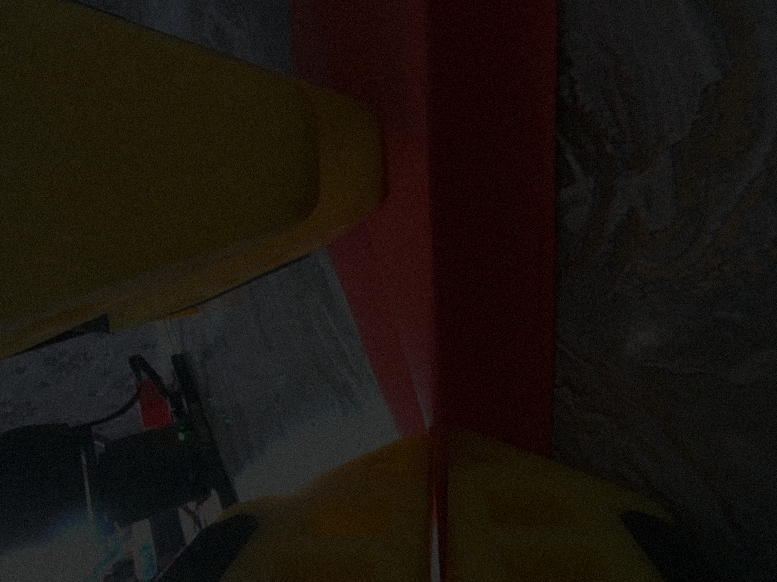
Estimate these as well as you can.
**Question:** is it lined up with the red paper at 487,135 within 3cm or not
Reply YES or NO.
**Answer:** NO

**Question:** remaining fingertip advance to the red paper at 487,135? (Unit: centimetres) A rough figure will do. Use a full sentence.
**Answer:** The approach depth from the fingertips to the red paper at 487,135 is about 1cm.

